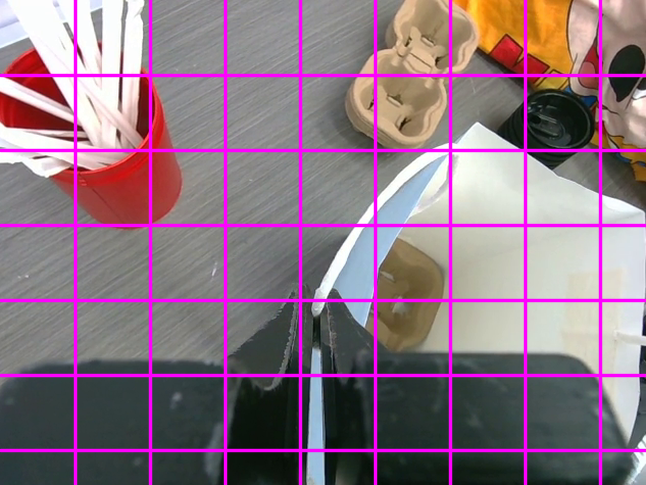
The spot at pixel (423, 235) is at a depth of 41 cm.
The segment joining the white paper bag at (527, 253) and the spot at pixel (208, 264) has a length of 30 cm.
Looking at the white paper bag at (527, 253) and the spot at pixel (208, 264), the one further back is the spot at pixel (208, 264).
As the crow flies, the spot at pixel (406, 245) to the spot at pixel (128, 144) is 29 cm.
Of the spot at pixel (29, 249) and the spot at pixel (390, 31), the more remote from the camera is the spot at pixel (390, 31).
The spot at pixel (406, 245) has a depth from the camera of 43 cm.
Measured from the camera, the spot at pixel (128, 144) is 34 cm away.
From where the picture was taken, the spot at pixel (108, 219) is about 38 cm away.
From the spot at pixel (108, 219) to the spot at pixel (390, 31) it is 38 cm.
